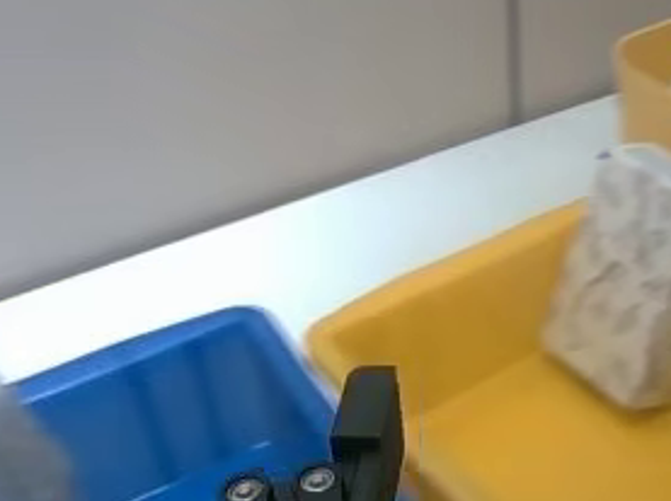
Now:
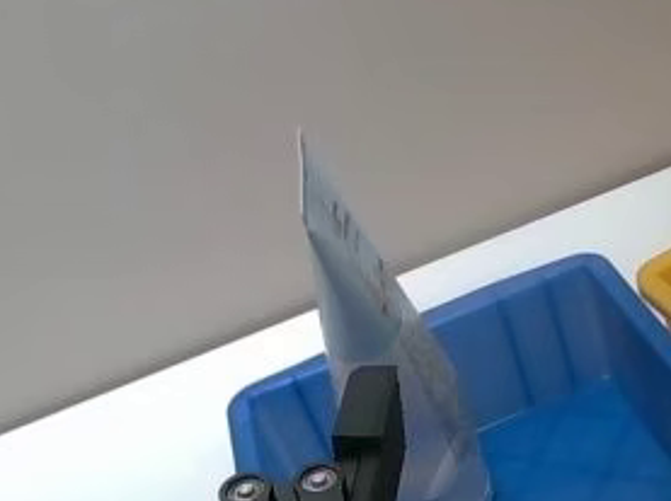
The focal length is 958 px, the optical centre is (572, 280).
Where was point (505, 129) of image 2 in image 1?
[151, 133]
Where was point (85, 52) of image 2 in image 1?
out of view
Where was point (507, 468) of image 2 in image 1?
out of view
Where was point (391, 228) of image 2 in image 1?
out of view
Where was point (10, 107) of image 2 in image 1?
out of view
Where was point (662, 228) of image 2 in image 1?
[335, 259]
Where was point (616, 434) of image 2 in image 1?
out of view
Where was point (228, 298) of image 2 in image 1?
out of view
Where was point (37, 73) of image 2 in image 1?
out of view
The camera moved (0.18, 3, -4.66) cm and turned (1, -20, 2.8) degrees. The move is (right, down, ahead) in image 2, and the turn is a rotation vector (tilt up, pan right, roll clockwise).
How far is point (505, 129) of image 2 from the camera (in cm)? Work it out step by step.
Match in image 1: (151, 133)
Lens distortion: small
Without the rotation = (151, 133) rotated by (-1, 20, -2.8) degrees = (505, 173)
Parallax in y = 173 - 129 = 44 px
Pixels from centre = 173 - 280 = -107 px
Depth = (focal length × move down - pixels from centre × move ahead) / parallax = (958 × 3 - (-107) × (-4.66)) / 44 = (2874 - 498.62) / 44 = 2375.38 / 44 = 54.0 cm
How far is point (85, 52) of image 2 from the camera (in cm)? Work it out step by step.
Match in image 1: out of view, so can't triangulate
Depth by eye ≈ 42.3 cm
